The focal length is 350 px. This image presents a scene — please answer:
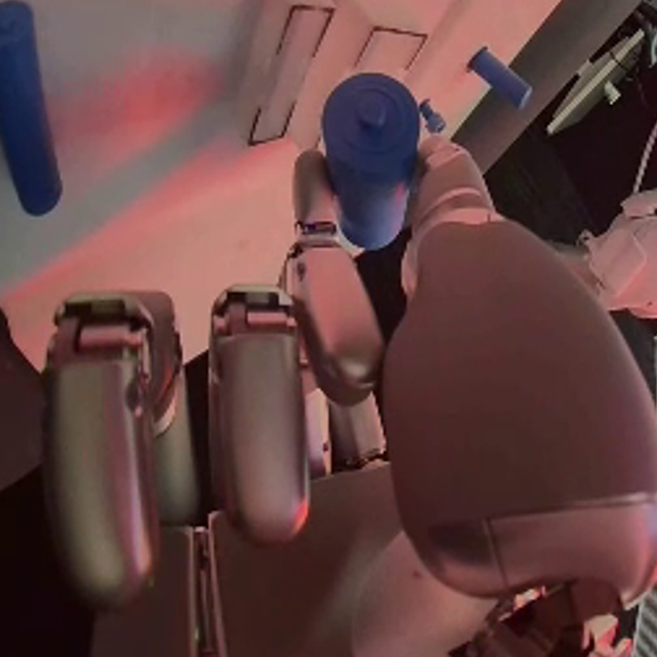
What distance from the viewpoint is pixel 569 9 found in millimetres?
226

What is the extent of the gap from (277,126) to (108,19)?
2.97 inches

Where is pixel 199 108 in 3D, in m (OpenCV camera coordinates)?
(-0.050, -0.063, 0.116)

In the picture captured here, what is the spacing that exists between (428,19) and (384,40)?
0.059 metres

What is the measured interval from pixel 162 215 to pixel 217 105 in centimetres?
5.3

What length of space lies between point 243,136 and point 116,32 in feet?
0.212

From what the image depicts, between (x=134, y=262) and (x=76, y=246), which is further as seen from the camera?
(x=134, y=262)

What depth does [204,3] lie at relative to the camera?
0.083 meters

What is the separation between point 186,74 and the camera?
0.330ft

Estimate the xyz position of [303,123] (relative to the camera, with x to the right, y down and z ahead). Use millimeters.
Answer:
(-12, -70, 140)

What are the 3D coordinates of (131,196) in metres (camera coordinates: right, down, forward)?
(-0.082, -0.040, 0.129)

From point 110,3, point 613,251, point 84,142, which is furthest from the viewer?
point 613,251

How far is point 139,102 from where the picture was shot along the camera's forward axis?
9.8 centimetres

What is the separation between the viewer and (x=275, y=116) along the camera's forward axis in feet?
0.420

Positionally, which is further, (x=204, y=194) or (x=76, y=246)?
(x=204, y=194)

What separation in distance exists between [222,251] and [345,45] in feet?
0.465

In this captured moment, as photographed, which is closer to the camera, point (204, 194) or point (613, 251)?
point (204, 194)

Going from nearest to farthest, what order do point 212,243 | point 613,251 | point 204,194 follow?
1. point 204,194
2. point 212,243
3. point 613,251

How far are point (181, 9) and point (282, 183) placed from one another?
0.123 meters

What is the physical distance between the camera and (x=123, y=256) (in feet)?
0.513

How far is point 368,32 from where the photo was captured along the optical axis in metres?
0.106

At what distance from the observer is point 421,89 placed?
189 millimetres

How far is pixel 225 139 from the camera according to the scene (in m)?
0.140
